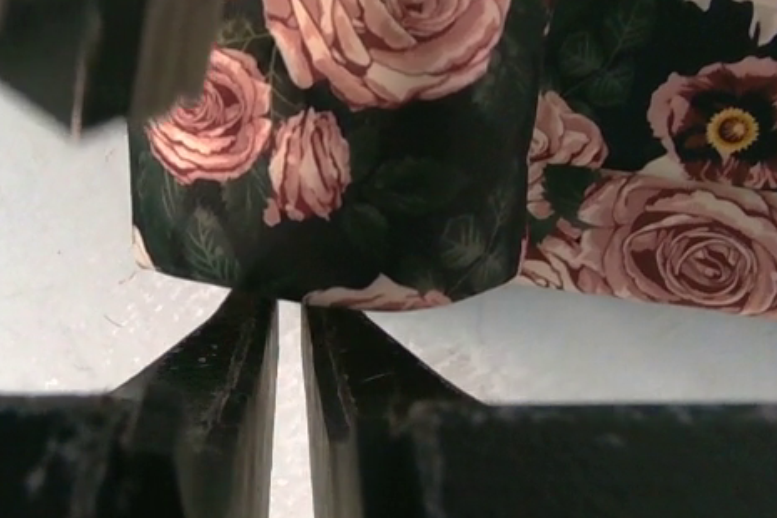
1. The gripper tips — how far from the fabric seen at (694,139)?
[A] 0.017 m [B] 0.037 m [C] 0.079 m
C
